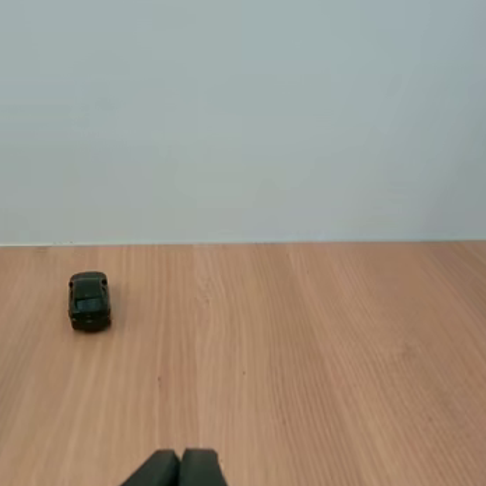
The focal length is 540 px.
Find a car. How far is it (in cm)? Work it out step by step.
Pixel: (88, 288)
Edges: (69, 301), (109, 301)
Size in pixels = 109 − 69 = 40 px
Physical size ≈ 2.7 cm
Depth = focal length × physical size / size in pixels = 540 × 2.7 / 40 = 36.5 cm
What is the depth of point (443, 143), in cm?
46.1
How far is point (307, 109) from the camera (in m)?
0.433
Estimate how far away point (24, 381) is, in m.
0.327
